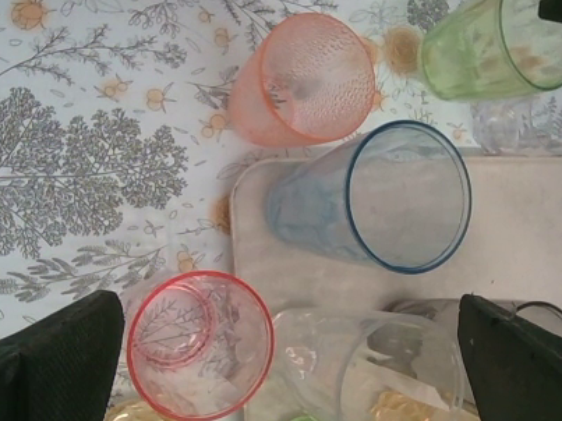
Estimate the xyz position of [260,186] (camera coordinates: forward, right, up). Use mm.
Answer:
(410, -15, 18)

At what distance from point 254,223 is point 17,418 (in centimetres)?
31.8

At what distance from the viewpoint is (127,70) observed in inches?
14.91

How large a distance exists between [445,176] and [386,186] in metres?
0.043

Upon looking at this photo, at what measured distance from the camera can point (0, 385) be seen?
8.6 centimetres

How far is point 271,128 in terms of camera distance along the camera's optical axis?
0.337m

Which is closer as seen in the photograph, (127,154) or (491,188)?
(127,154)

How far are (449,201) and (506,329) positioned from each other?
0.213m

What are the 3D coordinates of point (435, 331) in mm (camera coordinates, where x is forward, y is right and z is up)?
(300, 86, -67)

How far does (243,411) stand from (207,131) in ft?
0.680

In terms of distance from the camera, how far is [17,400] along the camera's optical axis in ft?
0.299

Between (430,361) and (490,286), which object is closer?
(430,361)

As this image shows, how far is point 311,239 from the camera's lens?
0.337 metres

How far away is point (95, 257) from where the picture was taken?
0.364m

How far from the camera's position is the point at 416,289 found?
0.462 metres

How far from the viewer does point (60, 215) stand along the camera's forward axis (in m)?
0.356

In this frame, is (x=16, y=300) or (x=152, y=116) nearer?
(x=16, y=300)
